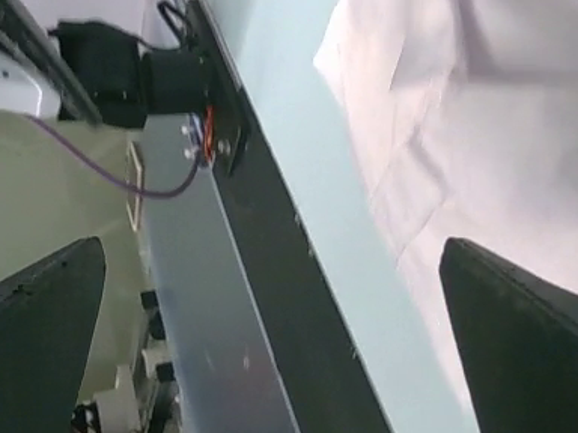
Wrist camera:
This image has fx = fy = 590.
- how much further does the gripper need to advance to be level with the cloth seen at [533, 60]
I need it in metres.
- roughly 0.094 meters
- For alignment with the cloth seen at [533, 60], would you move the gripper left or right?
- right
